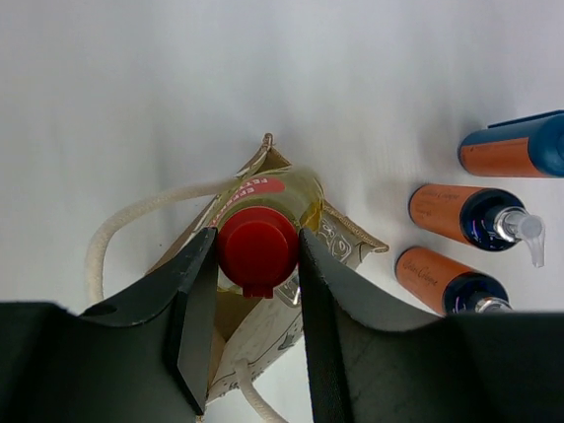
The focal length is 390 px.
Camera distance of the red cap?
The camera sees the red cap at a depth of 12.7 cm.

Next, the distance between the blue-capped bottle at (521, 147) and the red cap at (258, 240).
The real-world distance between the blue-capped bottle at (521, 147) and the red cap at (258, 240) is approximately 33.0 cm.

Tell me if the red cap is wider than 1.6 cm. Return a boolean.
True

